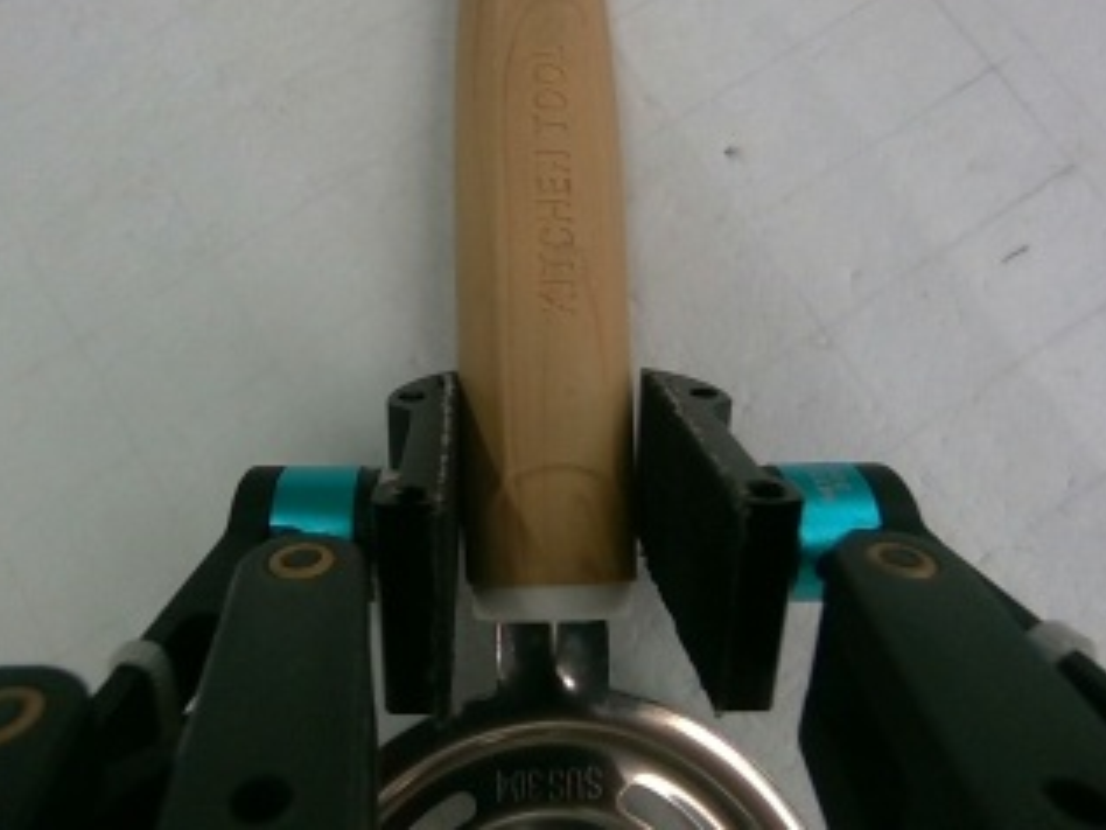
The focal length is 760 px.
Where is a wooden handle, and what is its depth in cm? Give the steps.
Pixel: (544, 253)
Endpoints: (461, 291), (626, 287)
Span in pixels = sqrt((626 - 461)^2 + (291 - 287)^2) = 165 px
Real span: about 2.0 cm
Distance = focal length * real span / span in pixels = 760 * 2.0 / 165 = 9.2 cm
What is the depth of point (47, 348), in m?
0.11
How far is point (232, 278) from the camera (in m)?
0.11
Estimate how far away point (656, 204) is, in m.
0.11
